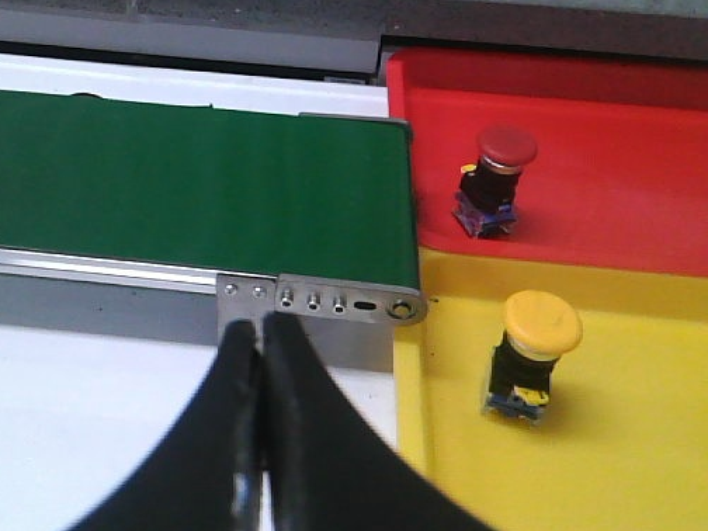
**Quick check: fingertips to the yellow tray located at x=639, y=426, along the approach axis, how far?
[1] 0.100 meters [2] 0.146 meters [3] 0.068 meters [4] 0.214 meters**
[4]

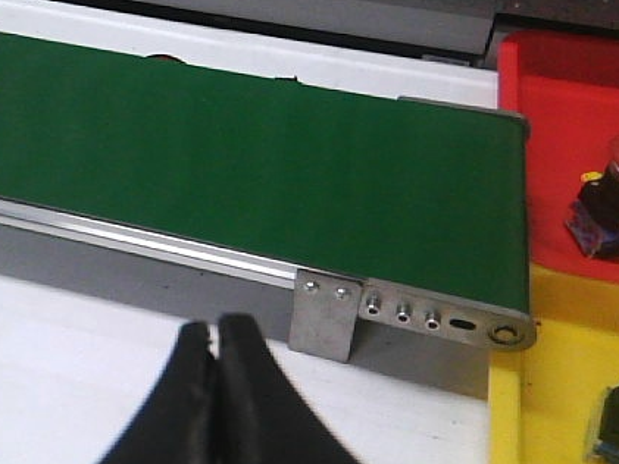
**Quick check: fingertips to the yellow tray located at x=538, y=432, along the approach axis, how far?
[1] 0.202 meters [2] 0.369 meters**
[1]

